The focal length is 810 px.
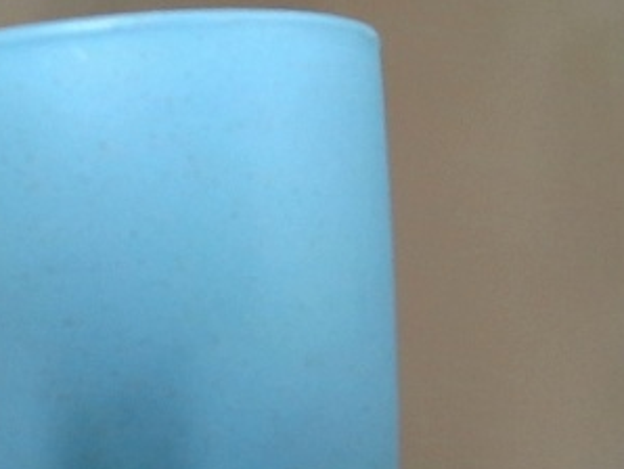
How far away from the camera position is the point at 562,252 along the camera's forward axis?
0.596 m

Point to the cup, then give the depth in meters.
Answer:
[126, 388], 0.086 meters

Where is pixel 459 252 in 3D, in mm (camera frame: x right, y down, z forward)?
(100, 13, 564)

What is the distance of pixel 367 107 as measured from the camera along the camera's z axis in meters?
0.099

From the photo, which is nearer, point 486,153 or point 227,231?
point 227,231

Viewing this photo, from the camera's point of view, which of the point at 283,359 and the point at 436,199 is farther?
the point at 436,199

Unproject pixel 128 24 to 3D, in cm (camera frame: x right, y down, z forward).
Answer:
(-1.7, -2.0, 7.7)

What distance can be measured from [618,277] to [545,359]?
0.096 metres

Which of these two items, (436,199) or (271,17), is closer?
(271,17)

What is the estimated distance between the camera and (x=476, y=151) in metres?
0.598

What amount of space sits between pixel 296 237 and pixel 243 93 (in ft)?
0.056

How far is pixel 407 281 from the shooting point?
0.541 metres

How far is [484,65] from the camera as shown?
2.058 feet

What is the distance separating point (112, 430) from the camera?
86 millimetres

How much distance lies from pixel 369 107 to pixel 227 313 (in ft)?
0.102

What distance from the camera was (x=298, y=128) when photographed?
0.089 meters

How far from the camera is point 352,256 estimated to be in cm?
9.8

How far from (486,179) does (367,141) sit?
0.508m
